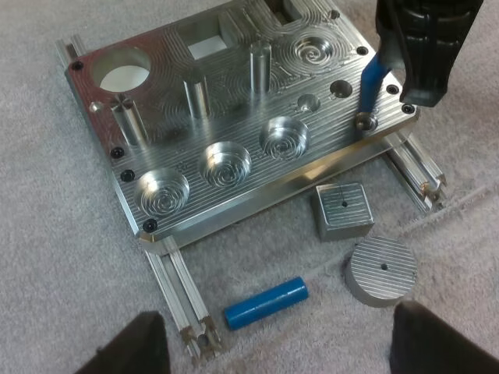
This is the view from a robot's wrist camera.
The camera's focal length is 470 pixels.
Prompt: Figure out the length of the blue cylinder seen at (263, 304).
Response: About 0.06 m

